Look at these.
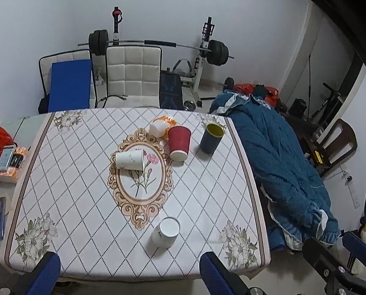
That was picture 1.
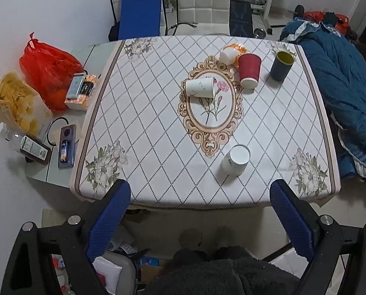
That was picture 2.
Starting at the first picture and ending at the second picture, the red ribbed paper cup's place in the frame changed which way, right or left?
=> right
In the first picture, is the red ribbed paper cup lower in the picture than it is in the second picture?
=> yes
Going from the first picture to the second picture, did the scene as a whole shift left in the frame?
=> no
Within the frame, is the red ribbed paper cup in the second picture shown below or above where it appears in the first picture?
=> above
